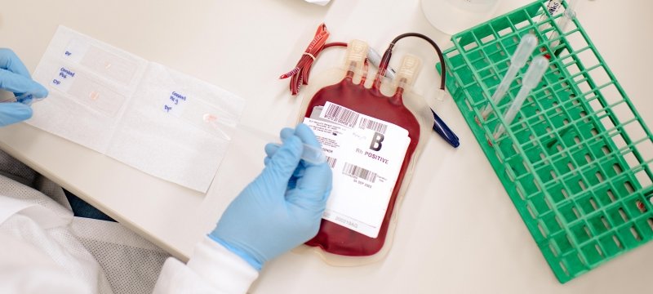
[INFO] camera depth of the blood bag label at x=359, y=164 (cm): 58
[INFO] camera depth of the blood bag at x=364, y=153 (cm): 59
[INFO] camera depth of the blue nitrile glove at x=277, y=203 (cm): 56
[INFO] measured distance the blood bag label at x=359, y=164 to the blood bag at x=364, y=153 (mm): 12
